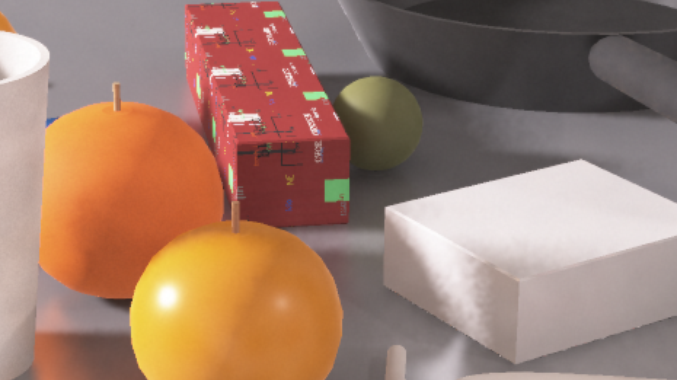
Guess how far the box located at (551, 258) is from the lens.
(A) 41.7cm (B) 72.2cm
(B)
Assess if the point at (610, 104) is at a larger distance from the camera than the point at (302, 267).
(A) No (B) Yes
(B)
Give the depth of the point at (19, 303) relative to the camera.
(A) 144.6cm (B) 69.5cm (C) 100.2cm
(B)
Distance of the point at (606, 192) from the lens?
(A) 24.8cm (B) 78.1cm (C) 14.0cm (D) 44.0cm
(B)
